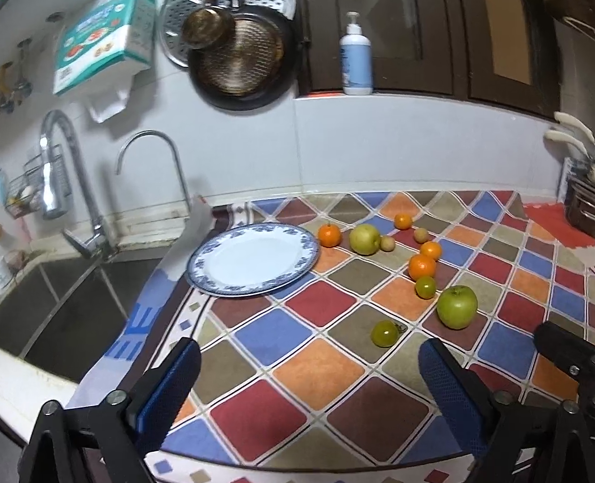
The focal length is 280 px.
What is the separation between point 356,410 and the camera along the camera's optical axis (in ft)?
0.679

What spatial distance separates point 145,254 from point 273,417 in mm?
503

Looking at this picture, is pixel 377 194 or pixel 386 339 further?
pixel 377 194

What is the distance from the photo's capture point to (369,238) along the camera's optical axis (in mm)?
409

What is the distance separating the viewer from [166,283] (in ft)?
1.396

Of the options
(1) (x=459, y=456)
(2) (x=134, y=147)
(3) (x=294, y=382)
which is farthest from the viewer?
(2) (x=134, y=147)

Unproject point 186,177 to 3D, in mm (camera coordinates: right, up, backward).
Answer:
(-257, 150, -590)

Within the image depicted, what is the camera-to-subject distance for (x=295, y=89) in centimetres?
51.5

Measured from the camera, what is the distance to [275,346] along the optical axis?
0.287 meters

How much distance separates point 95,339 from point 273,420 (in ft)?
1.113

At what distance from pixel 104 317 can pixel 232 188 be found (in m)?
0.381

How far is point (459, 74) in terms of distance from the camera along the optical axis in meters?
0.485

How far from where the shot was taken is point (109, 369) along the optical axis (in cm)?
27.2

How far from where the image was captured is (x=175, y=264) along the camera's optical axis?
45.6 cm

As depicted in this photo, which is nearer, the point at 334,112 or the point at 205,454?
the point at 205,454

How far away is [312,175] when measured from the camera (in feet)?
1.895

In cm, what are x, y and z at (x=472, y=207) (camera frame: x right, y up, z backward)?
(39.2, 8.4, -52.9)

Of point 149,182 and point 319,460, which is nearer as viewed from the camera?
point 319,460

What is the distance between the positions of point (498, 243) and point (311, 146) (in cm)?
41.8

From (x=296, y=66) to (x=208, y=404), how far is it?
55.2 cm

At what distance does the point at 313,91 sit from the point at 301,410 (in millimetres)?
593

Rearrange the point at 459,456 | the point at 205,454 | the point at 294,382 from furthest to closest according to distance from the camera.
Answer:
the point at 294,382, the point at 205,454, the point at 459,456

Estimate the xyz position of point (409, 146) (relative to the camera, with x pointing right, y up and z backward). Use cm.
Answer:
(23.5, 20.6, -52.8)
